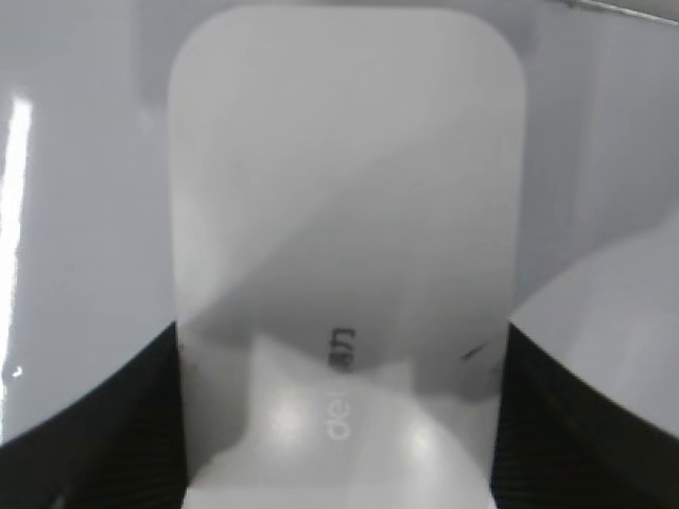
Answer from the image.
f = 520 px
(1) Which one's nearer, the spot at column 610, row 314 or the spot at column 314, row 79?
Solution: The spot at column 314, row 79.
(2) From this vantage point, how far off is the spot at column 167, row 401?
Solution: Around 9.3 centimetres.
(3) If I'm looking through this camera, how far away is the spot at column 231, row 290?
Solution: Around 9.5 centimetres.
